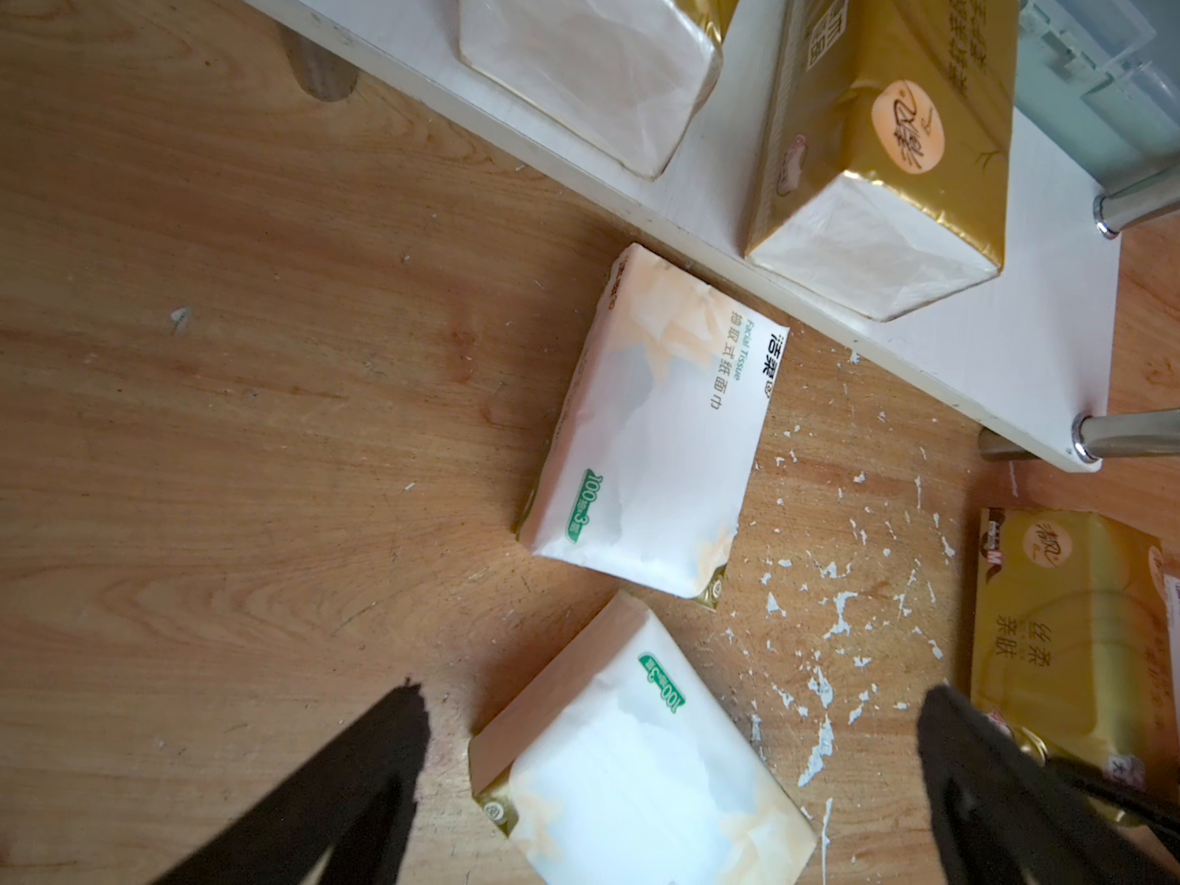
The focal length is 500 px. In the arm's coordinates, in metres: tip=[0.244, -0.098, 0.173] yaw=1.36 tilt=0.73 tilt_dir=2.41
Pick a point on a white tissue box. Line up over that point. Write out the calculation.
White tissue box: pixel (639, 493)
Spot straight below the gripper: (531, 586)
Gap right in the picture ≈ 0.034 m
Gap up in the picture ≈ 0.041 m
Picture right, in the arm's axes = (cos(yaw), sin(yaw)) = (cos(1.36), sin(1.36)) = (0.209, 0.978)
Picture up, in the arm's axes = (-sin(yaw), cos(yaw)) = (-0.978, 0.209)
Move = gap right · picture right + gap up · picture up = 0.034 · (0.209, 0.978) + 0.041 · (-0.978, 0.209) = (-0.033, 0.042) m
Target = tip + move = (0.244, -0.098) + (-0.033, 0.042) = (0.211, -0.056) m
Length of the move = √((-0.033)² + 0.042²) = 0.053 m
Lined up to begin with (within 0.02 m)? 0.053 ≥ 0.02, so no
